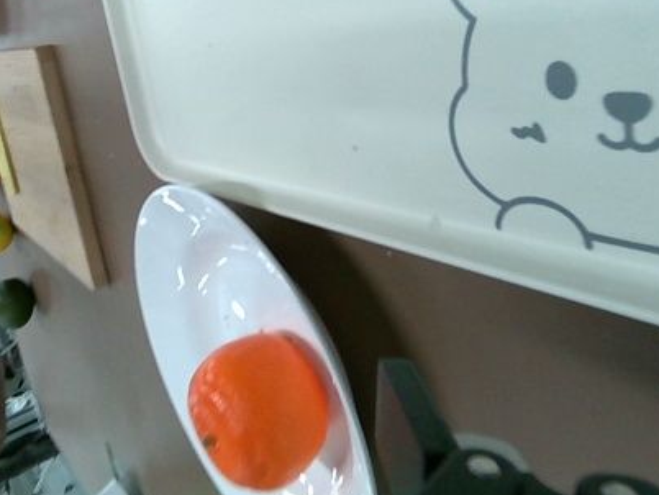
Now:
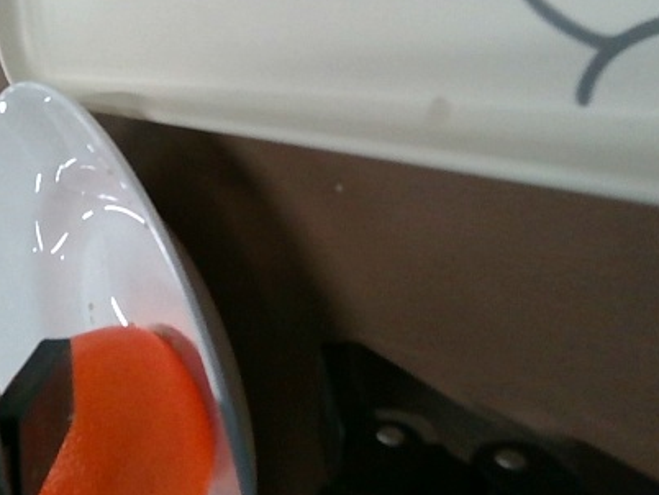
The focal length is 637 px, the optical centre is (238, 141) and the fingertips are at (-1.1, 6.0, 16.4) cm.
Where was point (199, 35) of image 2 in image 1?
[294, 160]
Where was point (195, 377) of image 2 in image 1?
[310, 361]
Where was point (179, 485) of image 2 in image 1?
[309, 428]
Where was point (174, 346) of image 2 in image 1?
[294, 343]
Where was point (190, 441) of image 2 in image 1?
[312, 400]
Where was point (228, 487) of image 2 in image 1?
[339, 429]
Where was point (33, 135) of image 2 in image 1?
[182, 214]
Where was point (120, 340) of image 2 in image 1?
[263, 341]
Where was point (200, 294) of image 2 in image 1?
[312, 312]
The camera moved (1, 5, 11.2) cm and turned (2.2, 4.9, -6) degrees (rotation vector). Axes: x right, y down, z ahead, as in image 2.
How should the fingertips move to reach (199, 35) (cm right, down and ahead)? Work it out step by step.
In image 1: (294, 160)
Lens distortion: small
Corrected for the turn = (294, 160) rotated by (-2.2, -4.9, 6) degrees = (236, 187)
Parallax in y = 187 - 35 = 152 px
Pixels from centre = 187 - 141 = 46 px
Depth = (focal length * move down - pixels from centre * move ahead) / parallax = (637 * 5 - 46 * 11.2) / 152 = (3185 - 515.2) / 152 = 2669.8 / 152 = 17.6 cm
Right of the camera = (x - centre x) * depth / focal length = (199 - 238) * 17.6 / 637 = -1.1 cm
Down from the camera = (y - centre y) * depth / focal length = (35 - 141) * 17.6 / 637 = -2.9 cm
From the fingertips = (right, down, depth) - fingertips = (-1.1, -2.9, 17.6) - (-1.1, 6.0, 16.4) = (0.0, -8.9, 1.2) cm
Between the fingers? no
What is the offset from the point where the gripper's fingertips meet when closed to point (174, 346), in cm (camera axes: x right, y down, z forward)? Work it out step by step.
In image 1: (294, 343)
Lens distortion: small
Corrected for the turn = (294, 343) rotated by (-2.2, -4.9, 6) degrees = (217, 372)
Parallax in x = 217 - 174 = 43 px
Pixels from centre = 217 - 238 = -21 px
Depth = (focal length * move right - pixels from centre * move ahead) / parallax = (637 * 1 - (-21) * 11.2) / 43 = (637 - (-235.2)) / 43 = 872.2 / 43 = 20.3 cm
Right of the camera = (x - centre x) * depth / focal length = (174 - 238) * 20.3 / 637 = -2.0 cm
Down from the camera = (y - centre y) * depth / focal length = (346 - 141) * 20.3 / 637 = 6.5 cm
From the fingertips = (right, down, depth) - fingertips = (-2.0, 6.5, 20.3) - (-1.1, 6.0, 16.4) = (-0.9, 0.5, 3.9) cm
Between the fingers? no
